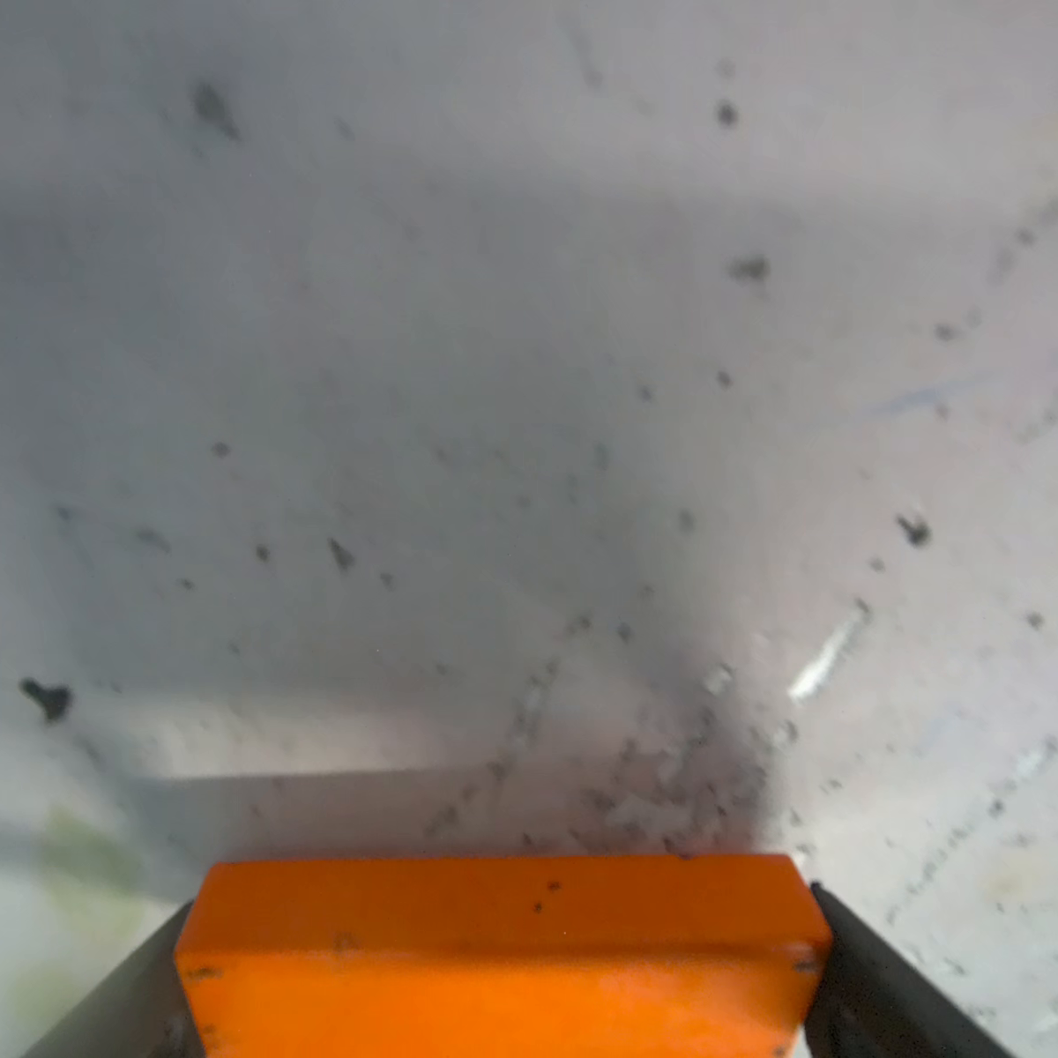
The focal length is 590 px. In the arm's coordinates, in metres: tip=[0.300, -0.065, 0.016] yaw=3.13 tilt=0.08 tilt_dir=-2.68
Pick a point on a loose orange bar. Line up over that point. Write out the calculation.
Loose orange bar: pixel (501, 961)
Spot straight below the gripper: (505, 903)
Offset right in the image ≈ -0.002 m
Offset up in the image ≈ 0.011 m (measured parallel to the ground, though from here the point appears below the landing spot)
Image right, in the arm's axes = (cos(yaw), sin(yaw)) = (cos(3.13), sin(3.13)) = (-1.000, 0.012)
Image up, in the arm's axes = (-sin(yaw), cos(yaw)) = (-0.012, -1.000)
Move = offset right × image right + offset up × image up = -0.002 × (-1.000, 0.012) + 0.011 × (-0.012, -1.000) = (0.002, -0.011) m
New position = tip + move = (0.300, -0.065) + (0.002, -0.011) = (0.302, -0.076) m
Length of the move = √(0.002² + (-0.011)²) = 0.011 m
Lined up already (within 0.02 m)? 0.011 < 0.02, so yes
